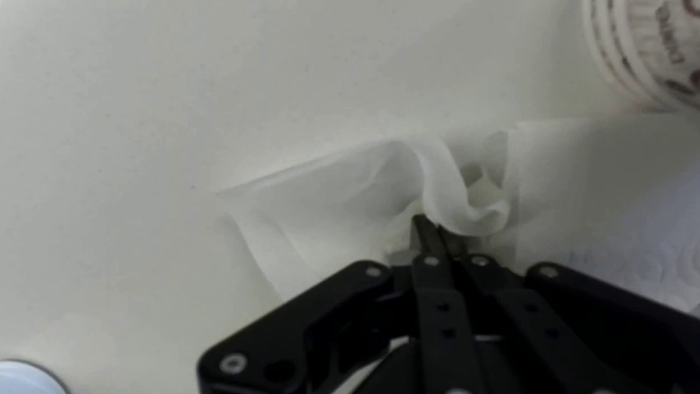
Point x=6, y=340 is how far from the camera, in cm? Around 19.0 cm.
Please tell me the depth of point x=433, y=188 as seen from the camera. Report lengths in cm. It's roughly 16.0 cm from the lens.
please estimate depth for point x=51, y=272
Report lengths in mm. Maybe 180 mm.
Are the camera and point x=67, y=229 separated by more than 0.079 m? Yes
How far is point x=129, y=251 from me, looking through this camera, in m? Maybe 0.177 m.
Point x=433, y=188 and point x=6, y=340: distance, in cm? Somewhere around 20.2 cm.
